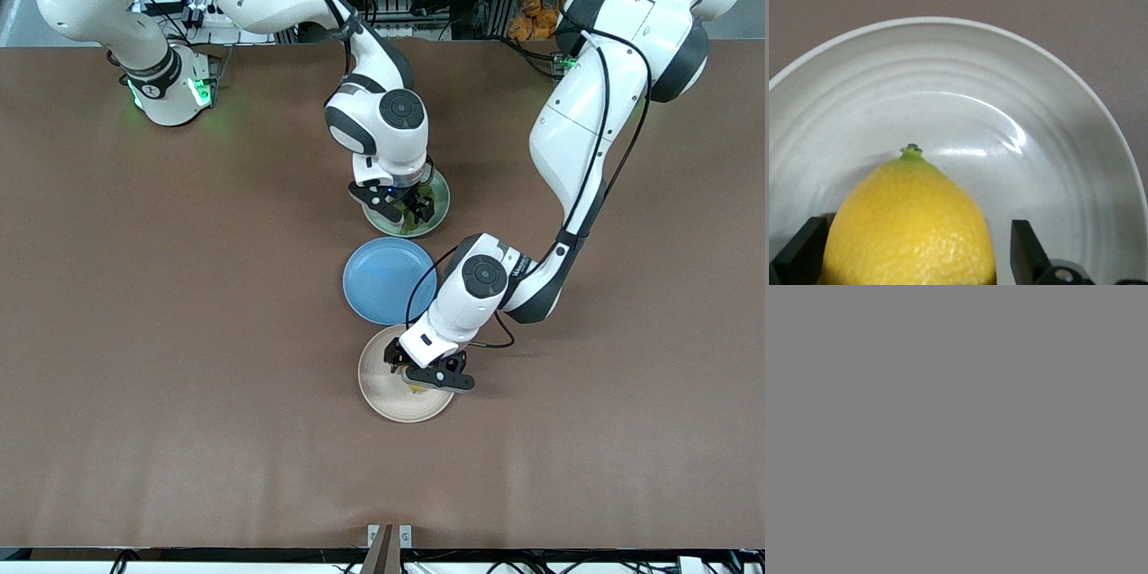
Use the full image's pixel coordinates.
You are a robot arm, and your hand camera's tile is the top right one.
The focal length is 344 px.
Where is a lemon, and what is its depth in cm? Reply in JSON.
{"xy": [907, 248], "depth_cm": 10.1}
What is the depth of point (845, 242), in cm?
10.8
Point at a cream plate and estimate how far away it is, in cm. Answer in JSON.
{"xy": [921, 69], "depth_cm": 16.1}
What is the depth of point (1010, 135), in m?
0.172
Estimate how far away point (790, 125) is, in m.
0.142
